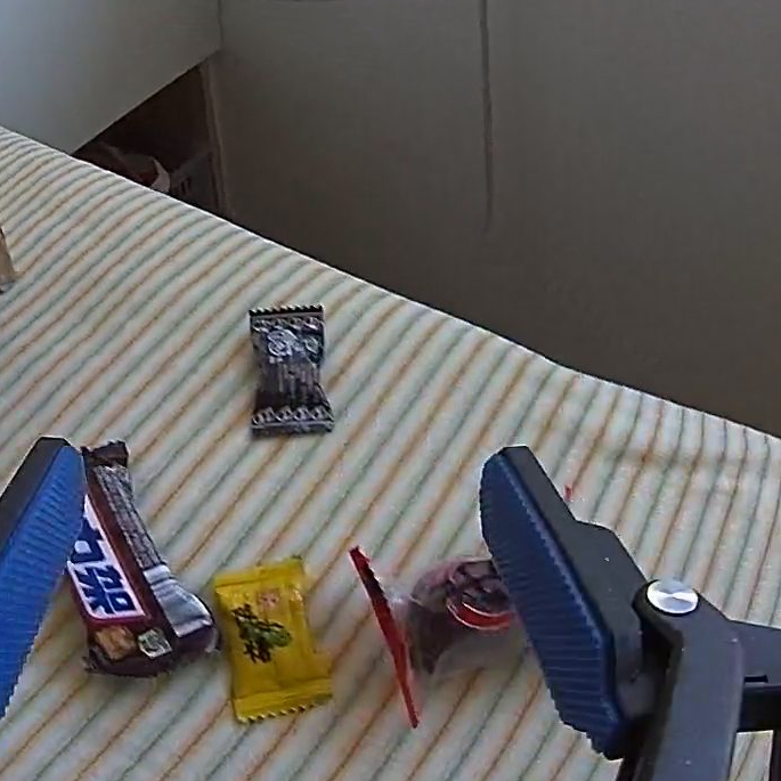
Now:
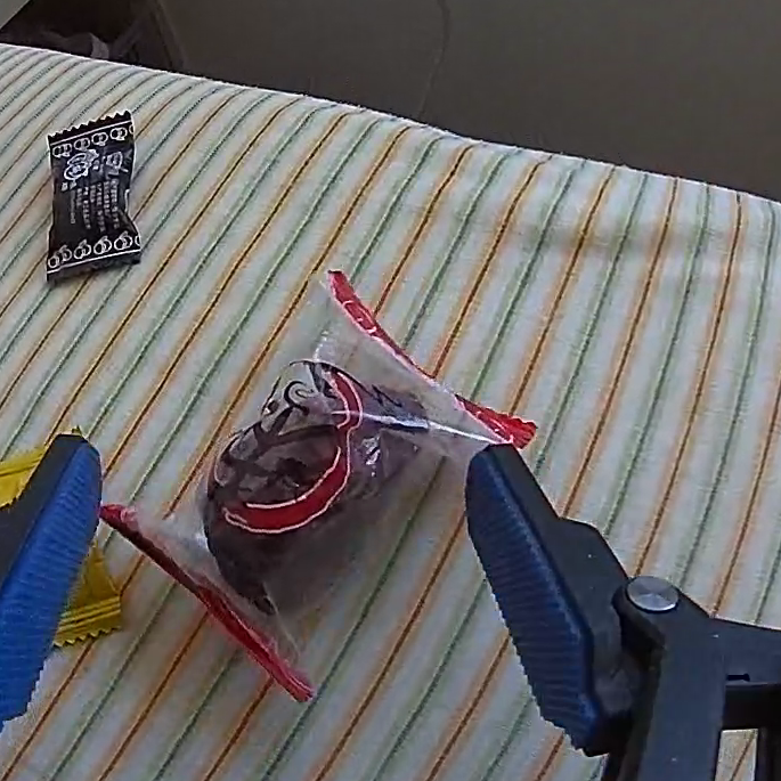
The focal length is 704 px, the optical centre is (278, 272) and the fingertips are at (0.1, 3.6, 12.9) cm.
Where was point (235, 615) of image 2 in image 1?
[409, 686]
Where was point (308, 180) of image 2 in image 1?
[460, 389]
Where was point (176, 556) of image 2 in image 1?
[370, 653]
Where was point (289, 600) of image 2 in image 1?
[447, 674]
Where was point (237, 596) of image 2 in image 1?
[410, 670]
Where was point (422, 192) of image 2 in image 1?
[541, 410]
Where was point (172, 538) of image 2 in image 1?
[365, 640]
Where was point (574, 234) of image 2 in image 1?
[640, 452]
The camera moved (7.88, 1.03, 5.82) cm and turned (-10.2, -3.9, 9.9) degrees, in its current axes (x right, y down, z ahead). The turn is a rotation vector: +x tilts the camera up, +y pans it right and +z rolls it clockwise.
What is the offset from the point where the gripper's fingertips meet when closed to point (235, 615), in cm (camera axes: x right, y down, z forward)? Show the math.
Same point in image 1: (409, 686)
Lens distortion: too large to triangulate
Depth ~ 12.0 cm
Right of the camera ~ -0.8 cm
Down from the camera ~ 6.4 cm
Offset = (right, down, depth) - fingertips = (-0.8, 6.4, 12.0) - (0.1, 3.6, 12.9) = (-0.9, 2.8, -0.9) cm
Is that point where the fingertips would close? no
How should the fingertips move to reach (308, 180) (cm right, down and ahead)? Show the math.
Same point in image 1: (460, 389)
Lens distortion: small
Without the rotation = (460, 389) rotated by (10.2, 3.9, -9.9) degrees = (517, 227)
Shift in x = 517 - 308 = 209 px
Pixels from centre = 517 - 278 = 239 px
Depth = (focal length * move right - pixels from centre * move ahead) / shift = (704 * 7.88 - 239 * 5.82) / 209 = (5547.52 - 1390.98) / 209 = 4156.54 / 209 = 19.9 cm
Right of the camera = (x - centre x) * depth / focal length = (308 - 278) * 19.9 / 704 = 0.8 cm
Down from the camera = (y - centre y) * depth / focal length = (180 - 272) * 19.9 / 704 = -2.6 cm
Offset = (right, down, depth) - fingertips = (0.8, -2.6, 19.9) - (0.1, 3.6, 12.9) = (0.7, -6.2, 7.0) cm
Is that point where the fingertips would close? no
